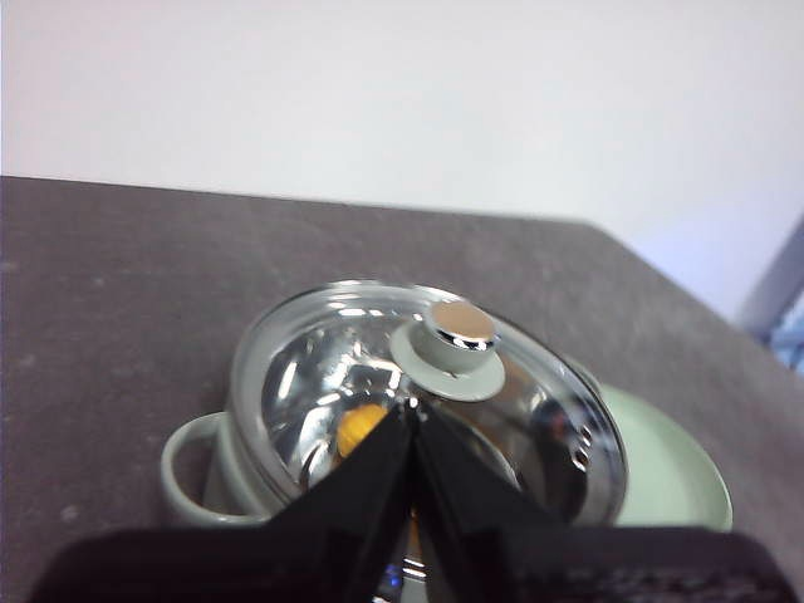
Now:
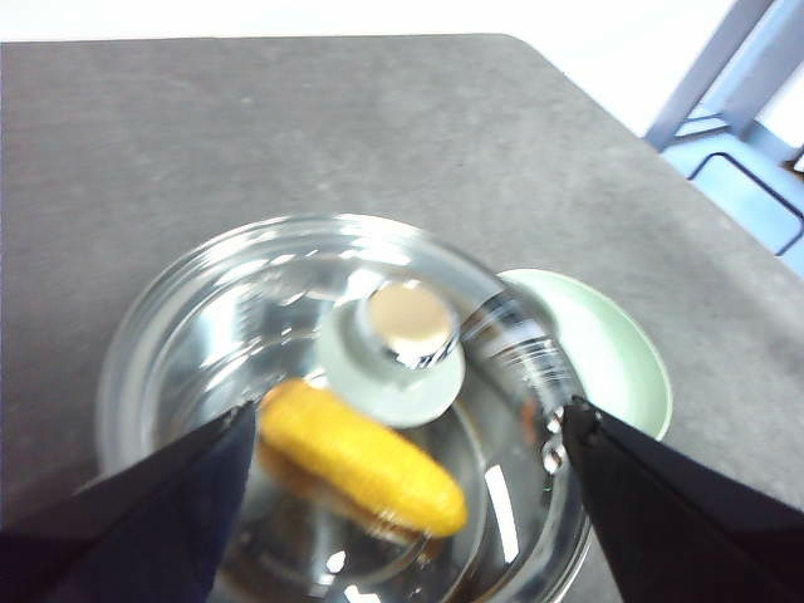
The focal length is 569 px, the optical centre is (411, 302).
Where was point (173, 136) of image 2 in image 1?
[300, 259]
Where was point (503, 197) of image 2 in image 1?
[570, 334]
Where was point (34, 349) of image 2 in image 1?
[170, 381]
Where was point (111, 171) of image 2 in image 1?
[249, 275]
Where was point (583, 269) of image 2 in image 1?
[646, 400]
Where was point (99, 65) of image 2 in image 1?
[254, 210]
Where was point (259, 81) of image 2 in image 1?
[370, 231]
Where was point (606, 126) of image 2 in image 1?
[674, 293]
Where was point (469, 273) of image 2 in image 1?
[522, 340]
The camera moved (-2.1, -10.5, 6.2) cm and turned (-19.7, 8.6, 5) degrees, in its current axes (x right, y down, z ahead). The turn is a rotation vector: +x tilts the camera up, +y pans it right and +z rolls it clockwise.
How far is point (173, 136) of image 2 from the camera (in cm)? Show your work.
Same point in image 1: (300, 259)
Lens distortion: small
Corrected for the turn = (300, 259) rotated by (19.7, -8.6, -5) degrees = (179, 57)
Disparity in y = 57 − 136 = -79 px
Pixels from centre = 57 − 302 = -245 px
Depth = (focal length × move down − pixels from centre × move ahead) ÷ disparity = (569 × (-10.5) − (-245) × 6.2) ÷ (-79) = (-5974.5 − (-1519)) ÷ (-79) = -4455.5 ÷ (-79) = 56.4 cm
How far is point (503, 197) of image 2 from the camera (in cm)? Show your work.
Same point in image 1: (570, 334)
Lens distortion: small
Corrected for the turn = (570, 334) rotated by (19.7, -8.6, -5) degrees = (479, 125)
Disparity in y = 125 − 197 = -72 px
Pixels from centre = 125 − 302 = -177 px
Depth = (focal length × move down − pixels from centre × move ahead) ÷ disparity = (569 × (-10.5) − (-177) × 6.2) ÷ (-72) = (-5974.5 − (-1097.4)) ÷ (-72) = -4877.1 ÷ (-72) = 67.7 cm
